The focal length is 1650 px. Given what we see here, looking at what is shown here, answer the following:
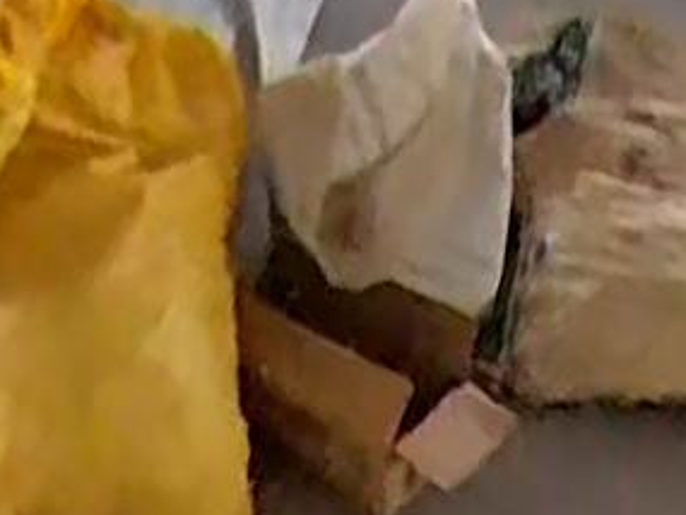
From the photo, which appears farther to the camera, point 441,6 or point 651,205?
point 651,205

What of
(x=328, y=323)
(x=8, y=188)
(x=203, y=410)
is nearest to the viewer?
(x=8, y=188)

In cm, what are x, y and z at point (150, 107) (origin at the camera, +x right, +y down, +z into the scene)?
(-21.8, -17.1, 189.6)

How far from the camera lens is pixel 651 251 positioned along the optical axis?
213.6cm

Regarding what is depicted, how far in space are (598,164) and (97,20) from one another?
78.1 cm

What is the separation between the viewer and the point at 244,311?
198.6 centimetres

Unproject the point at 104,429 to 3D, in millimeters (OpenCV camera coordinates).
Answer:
(-255, 185, 1787)

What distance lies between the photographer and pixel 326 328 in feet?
6.95

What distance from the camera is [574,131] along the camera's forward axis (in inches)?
90.35

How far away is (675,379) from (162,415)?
70.8cm

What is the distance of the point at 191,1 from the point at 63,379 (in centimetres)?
59.7

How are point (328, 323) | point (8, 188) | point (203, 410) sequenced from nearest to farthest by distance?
point (8, 188)
point (203, 410)
point (328, 323)

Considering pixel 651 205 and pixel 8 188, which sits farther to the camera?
pixel 651 205

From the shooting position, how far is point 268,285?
6.960 feet

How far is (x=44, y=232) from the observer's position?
171.2cm

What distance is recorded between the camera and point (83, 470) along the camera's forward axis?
71.12 inches

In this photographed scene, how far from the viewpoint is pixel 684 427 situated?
2149 mm

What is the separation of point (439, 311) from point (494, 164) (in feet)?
0.74

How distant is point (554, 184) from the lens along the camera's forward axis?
7.180 feet

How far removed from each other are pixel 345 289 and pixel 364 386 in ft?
0.41

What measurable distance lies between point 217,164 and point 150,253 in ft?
0.66

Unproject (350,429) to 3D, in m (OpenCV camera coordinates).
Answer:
(0.009, 0.209, 2.005)
